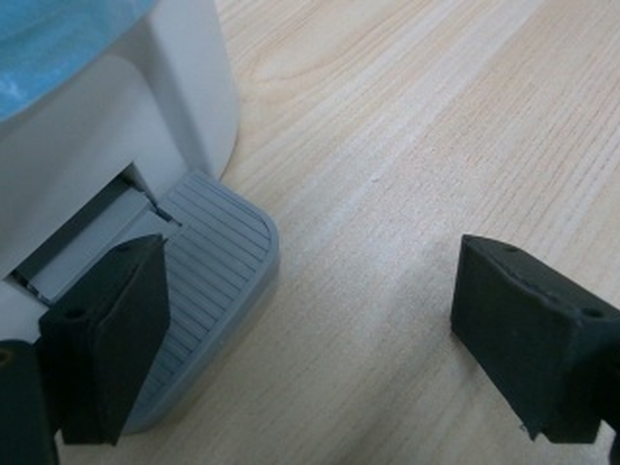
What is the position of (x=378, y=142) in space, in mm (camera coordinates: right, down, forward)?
(24, -31, 148)

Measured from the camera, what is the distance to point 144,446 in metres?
0.101

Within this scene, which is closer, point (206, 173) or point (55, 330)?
point (55, 330)

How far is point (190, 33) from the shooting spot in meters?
0.103

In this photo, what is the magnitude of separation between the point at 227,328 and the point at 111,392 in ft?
0.157

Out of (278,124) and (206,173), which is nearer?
(206,173)

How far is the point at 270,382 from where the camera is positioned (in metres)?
0.108

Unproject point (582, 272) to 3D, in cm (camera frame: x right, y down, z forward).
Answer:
(7.3, 1.1, 11.8)

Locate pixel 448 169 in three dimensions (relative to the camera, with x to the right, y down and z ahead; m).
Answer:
(0.045, -0.020, 0.140)

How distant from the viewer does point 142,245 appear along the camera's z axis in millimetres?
85

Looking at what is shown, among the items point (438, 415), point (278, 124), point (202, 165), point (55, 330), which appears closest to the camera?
point (55, 330)

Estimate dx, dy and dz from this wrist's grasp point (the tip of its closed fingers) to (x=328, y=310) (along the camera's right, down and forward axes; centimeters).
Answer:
(0.4, 1.4, 0.3)

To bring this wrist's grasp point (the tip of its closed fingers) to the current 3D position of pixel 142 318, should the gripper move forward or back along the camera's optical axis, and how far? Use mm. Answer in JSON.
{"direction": "back", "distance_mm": 38}

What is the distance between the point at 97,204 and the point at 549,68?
164mm

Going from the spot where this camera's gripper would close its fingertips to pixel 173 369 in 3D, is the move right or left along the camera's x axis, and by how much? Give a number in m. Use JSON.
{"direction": "left", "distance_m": 0.036}

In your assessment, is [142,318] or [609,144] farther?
[609,144]

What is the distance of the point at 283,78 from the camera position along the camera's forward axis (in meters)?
0.170

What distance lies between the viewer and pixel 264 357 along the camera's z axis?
11.1 centimetres

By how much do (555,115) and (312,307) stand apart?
0.107 metres

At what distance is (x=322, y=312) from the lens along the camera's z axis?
0.117 m

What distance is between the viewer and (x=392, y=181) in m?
0.139

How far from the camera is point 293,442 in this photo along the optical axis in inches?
3.95

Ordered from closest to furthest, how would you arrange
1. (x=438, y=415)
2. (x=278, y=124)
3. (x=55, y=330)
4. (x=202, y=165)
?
(x=55, y=330), (x=438, y=415), (x=202, y=165), (x=278, y=124)

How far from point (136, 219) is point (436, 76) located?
0.121 metres

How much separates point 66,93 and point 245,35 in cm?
12.7

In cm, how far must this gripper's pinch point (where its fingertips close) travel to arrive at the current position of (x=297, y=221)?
2.3

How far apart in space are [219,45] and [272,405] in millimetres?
102
